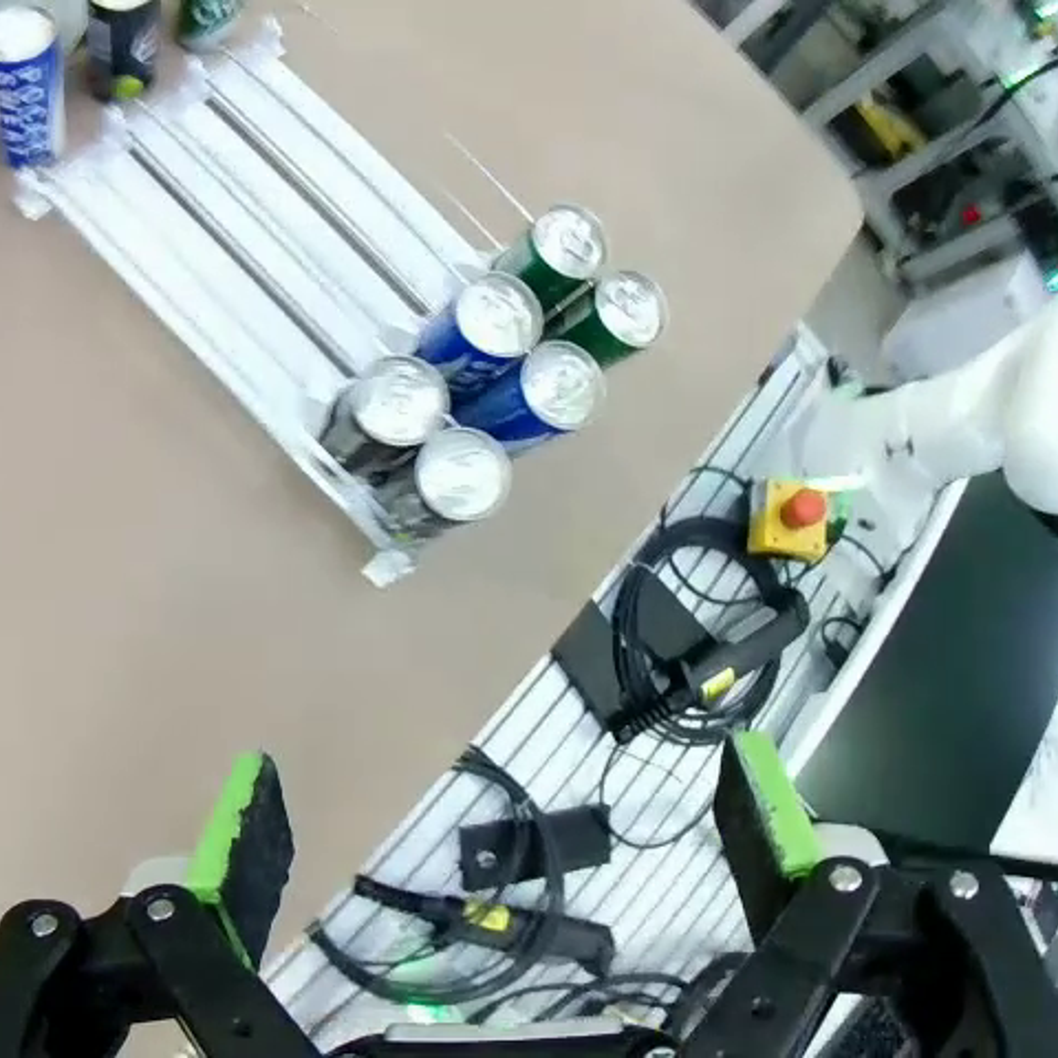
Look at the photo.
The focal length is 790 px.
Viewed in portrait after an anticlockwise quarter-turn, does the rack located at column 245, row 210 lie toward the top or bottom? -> Bottom
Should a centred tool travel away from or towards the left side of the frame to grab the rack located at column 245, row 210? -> Towards
